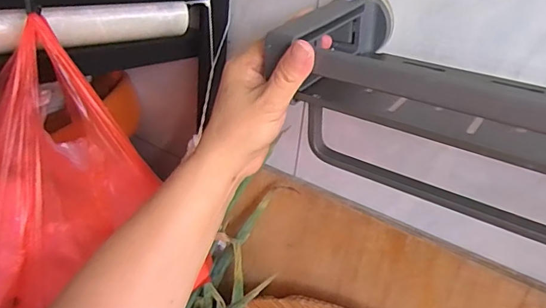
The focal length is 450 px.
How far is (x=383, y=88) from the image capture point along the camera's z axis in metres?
0.328

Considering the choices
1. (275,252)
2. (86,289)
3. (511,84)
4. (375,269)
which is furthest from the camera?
(275,252)

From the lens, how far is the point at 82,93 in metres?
0.383

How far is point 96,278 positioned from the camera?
300 millimetres

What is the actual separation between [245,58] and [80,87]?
0.493ft

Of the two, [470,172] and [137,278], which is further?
[470,172]

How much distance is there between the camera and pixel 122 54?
454mm

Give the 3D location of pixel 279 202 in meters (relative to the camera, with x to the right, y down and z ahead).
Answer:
(0.008, 0.059, 0.554)

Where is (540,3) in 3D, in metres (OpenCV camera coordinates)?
(0.210, -0.118, 0.360)

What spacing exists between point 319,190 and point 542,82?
0.791ft

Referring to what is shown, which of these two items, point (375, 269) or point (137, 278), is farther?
point (375, 269)

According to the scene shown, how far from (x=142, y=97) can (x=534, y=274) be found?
20.88 inches

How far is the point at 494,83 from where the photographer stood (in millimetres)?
360

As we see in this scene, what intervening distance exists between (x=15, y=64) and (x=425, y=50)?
0.350 meters

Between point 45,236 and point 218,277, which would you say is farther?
point 218,277

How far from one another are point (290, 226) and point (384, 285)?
0.129 metres

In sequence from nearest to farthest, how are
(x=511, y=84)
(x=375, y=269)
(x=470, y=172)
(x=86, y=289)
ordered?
(x=86, y=289) < (x=511, y=84) < (x=470, y=172) < (x=375, y=269)

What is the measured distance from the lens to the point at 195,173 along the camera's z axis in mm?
328

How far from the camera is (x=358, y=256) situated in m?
0.509

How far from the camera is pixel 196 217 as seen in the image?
0.327m

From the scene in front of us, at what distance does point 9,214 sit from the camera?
0.361 metres

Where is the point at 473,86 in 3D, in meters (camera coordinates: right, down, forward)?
(0.154, -0.052, 0.352)

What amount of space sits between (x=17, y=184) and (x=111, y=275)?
129 mm
